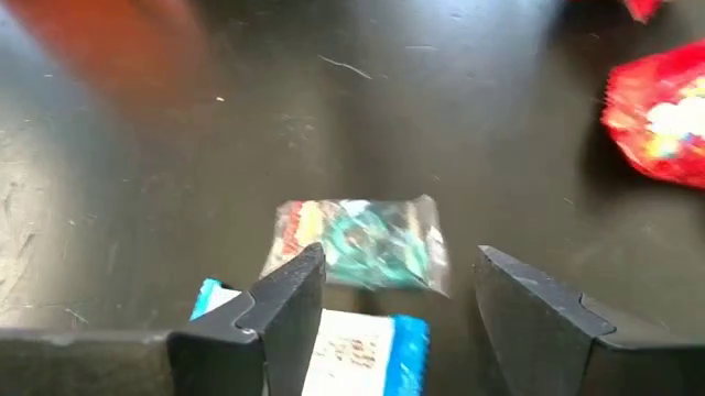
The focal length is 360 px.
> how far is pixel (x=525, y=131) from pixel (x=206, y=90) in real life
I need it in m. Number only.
0.163
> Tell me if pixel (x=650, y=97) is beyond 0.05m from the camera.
Yes
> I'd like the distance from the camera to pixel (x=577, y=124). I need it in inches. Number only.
5.6
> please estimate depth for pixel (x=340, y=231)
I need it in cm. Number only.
13.6
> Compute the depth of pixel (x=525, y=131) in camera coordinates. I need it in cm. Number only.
14.6
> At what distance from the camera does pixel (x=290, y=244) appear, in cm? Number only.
14.1
